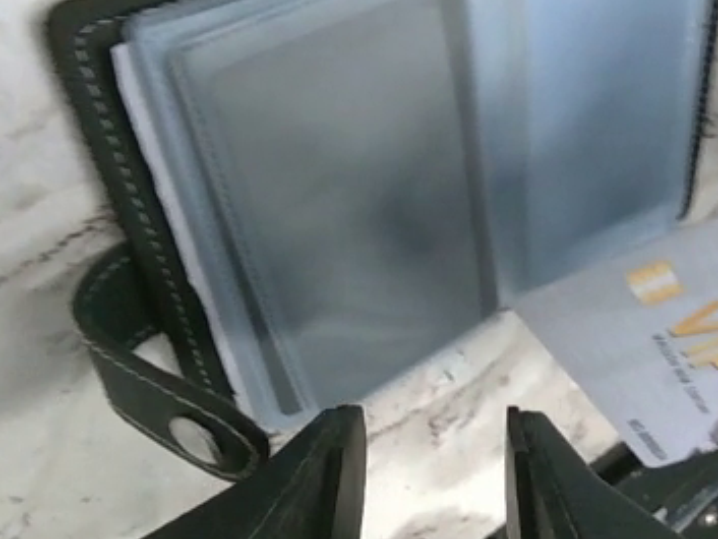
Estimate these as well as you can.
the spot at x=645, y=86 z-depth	0.191 m.
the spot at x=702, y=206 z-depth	0.253 m.
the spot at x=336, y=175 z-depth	0.157 m.
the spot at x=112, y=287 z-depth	0.154 m.
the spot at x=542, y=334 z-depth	0.160 m.
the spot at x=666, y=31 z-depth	0.186 m.
